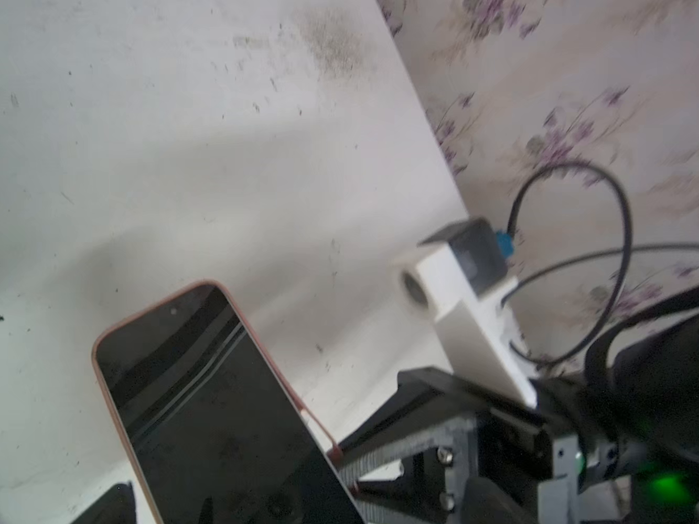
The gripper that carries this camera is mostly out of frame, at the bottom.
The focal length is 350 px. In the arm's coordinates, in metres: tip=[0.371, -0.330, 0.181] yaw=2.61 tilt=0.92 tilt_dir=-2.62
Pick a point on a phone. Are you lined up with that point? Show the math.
Phone: at (227, 443)
Going straight down, the gripper lands at: (209, 473)
Offset right in the picture ≈ 0.007 m
Offset up in the picture ≈ 0.011 m
Picture right, in the arm's axes = (cos(yaw), sin(yaw)) = (cos(2.61), sin(2.61)) = (-0.862, 0.507)
Picture up, in the arm's axes = (-sin(yaw), cos(yaw)) = (-0.507, -0.862)
Move = offset right * picture right + offset up * picture up = 0.007 * (-0.862, 0.507) + 0.011 * (-0.507, -0.862) = (-0.012, -0.006) m
New position = tip + move = (0.371, -0.330) + (-0.012, -0.006) = (0.359, -0.336) m
Length of the move = sqrt((-0.012)^2 + (-0.006)^2) = 0.013 m
Lined up (within 0.02 m)? 0.013 < 0.02, so yes
